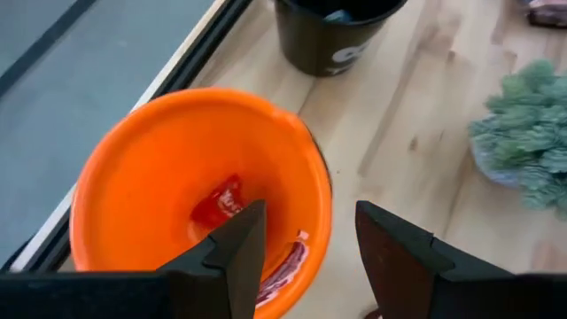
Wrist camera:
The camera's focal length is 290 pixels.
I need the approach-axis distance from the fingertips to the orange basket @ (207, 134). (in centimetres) around 13.9 cm
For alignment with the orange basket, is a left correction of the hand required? yes
